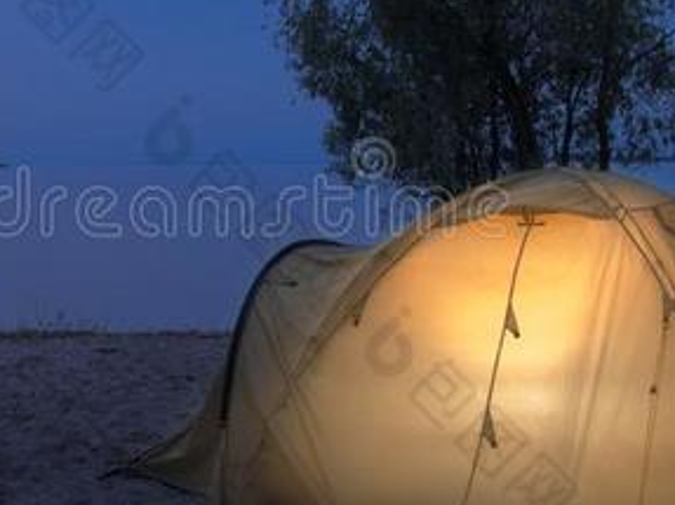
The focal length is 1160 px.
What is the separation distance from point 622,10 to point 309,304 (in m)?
6.97

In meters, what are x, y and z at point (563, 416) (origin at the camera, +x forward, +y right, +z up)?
(4.92, 0.93, -0.68)

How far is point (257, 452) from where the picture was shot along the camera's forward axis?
5431 mm

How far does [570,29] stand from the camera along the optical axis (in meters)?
11.3

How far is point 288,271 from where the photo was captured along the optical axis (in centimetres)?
603

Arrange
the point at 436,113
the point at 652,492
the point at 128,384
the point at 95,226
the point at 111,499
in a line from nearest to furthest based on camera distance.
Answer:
the point at 652,492 → the point at 111,499 → the point at 128,384 → the point at 436,113 → the point at 95,226

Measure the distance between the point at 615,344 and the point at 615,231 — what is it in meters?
0.48

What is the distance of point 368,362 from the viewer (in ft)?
17.5

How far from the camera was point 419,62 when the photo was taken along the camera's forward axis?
11.3 m

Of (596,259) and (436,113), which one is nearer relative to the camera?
(596,259)

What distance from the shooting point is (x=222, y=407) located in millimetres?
5818

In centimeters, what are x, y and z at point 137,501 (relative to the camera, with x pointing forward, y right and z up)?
(571, -98, -122)

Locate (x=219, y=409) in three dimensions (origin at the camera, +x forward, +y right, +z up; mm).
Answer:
(5857, -594, -792)

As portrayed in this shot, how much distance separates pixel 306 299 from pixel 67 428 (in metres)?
2.10

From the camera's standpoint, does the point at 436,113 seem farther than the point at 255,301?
Yes

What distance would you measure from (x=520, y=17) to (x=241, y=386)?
6597 millimetres

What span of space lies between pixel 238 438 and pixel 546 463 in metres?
1.47

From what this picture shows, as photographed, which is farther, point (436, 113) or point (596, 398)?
point (436, 113)

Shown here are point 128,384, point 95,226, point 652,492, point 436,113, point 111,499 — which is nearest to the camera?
point 652,492

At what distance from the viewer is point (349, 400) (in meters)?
5.31

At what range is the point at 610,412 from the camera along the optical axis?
4852mm

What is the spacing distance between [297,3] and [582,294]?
24.5ft

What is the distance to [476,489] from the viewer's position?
4.94m
